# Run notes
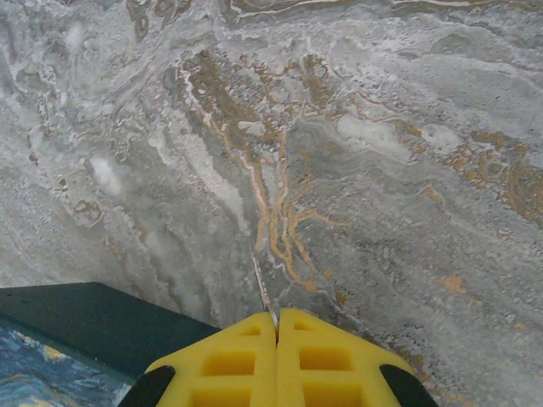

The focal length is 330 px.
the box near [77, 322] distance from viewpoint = 12.6 cm.
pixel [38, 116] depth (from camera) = 22.9 cm.
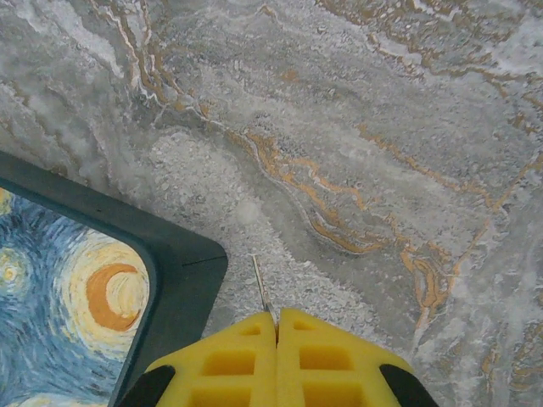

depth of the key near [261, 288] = 16.4 cm.
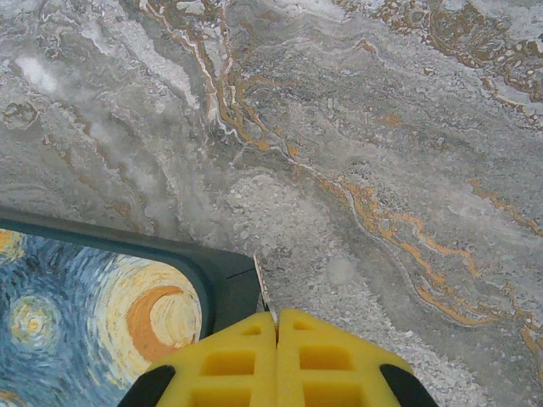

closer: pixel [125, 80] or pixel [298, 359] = Pixel [298, 359].
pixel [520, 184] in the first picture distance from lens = 14.0 cm.
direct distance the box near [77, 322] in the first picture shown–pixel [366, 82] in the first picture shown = 16.8 cm.
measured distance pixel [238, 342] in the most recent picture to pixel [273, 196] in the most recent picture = 9.3 cm.
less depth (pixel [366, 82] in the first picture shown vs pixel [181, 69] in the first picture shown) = Pixel [366, 82] in the first picture shown.
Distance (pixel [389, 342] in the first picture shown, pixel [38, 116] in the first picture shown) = 26.1 cm.
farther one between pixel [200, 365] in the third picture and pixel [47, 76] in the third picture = Pixel [47, 76] in the third picture.
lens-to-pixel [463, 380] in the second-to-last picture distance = 14.8 cm.
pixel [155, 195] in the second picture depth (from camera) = 17.9 cm.
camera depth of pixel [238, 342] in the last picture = 7.3 cm.
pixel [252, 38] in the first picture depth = 19.1 cm.
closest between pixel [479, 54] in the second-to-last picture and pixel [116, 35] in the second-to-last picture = Pixel [479, 54] in the second-to-last picture.
